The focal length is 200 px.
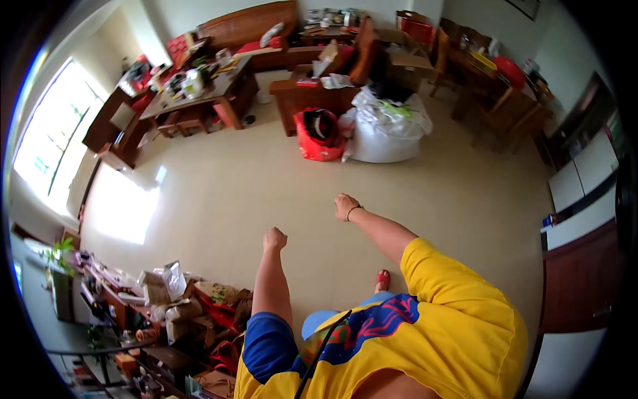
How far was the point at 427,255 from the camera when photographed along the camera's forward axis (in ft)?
1.038

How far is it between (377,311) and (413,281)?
0.097 meters

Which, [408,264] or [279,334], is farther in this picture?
[408,264]

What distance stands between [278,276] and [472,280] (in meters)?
0.382

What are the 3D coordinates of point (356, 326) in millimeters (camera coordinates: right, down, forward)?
(67, 236, 334)

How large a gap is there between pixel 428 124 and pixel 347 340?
1401 millimetres

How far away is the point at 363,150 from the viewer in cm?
146.7

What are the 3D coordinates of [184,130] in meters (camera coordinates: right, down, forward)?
(-1.695, -0.897, 1.987)

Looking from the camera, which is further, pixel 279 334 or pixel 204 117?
pixel 204 117

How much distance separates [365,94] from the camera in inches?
47.80

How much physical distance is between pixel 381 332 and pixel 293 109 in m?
1.546

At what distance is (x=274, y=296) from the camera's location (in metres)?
0.361

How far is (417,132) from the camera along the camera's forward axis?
1218 mm

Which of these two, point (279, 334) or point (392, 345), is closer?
point (392, 345)

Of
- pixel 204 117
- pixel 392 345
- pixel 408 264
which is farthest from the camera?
pixel 204 117

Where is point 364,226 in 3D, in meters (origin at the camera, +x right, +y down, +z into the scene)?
(0.113, 0.061, 0.524)

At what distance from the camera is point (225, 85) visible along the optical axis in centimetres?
185.5

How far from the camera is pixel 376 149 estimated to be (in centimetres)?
135.8

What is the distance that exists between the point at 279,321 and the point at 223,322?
103.9cm

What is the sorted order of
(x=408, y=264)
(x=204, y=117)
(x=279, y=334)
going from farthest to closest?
(x=204, y=117) > (x=408, y=264) > (x=279, y=334)

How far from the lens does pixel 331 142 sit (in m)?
1.447

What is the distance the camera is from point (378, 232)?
0.472 m

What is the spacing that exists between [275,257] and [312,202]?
113.7cm
